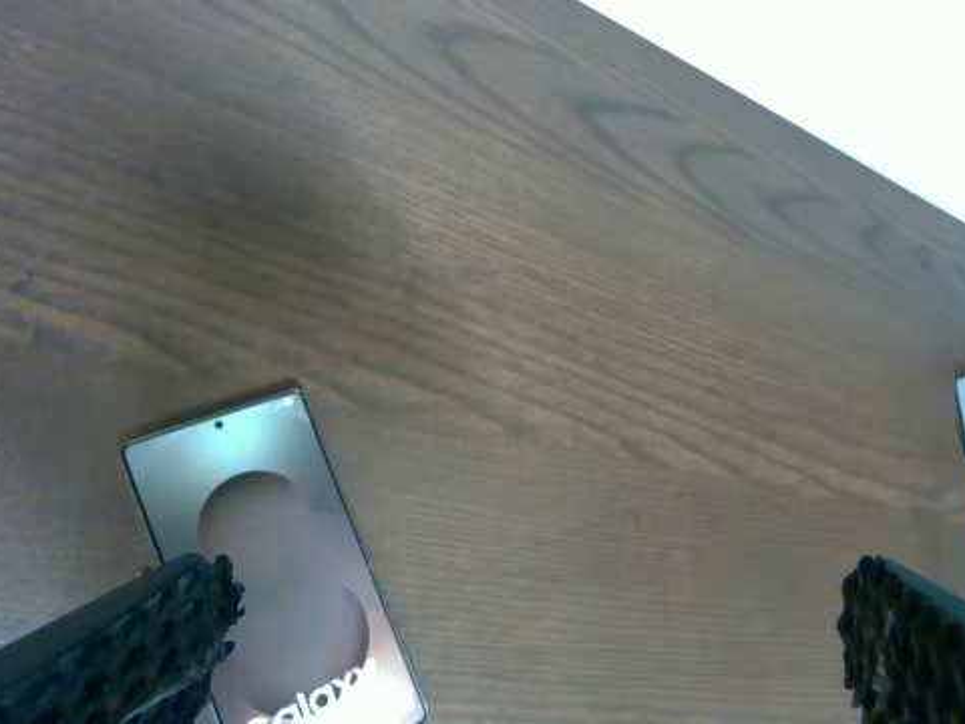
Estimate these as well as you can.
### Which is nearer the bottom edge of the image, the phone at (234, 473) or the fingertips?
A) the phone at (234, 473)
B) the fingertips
B) the fingertips

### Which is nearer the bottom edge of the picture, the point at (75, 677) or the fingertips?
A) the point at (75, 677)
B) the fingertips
A) the point at (75, 677)

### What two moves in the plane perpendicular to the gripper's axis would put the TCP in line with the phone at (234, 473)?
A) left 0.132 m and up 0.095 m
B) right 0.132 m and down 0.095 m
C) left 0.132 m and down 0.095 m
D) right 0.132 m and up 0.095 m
C) left 0.132 m and down 0.095 m

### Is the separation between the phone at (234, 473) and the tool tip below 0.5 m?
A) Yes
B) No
A) Yes

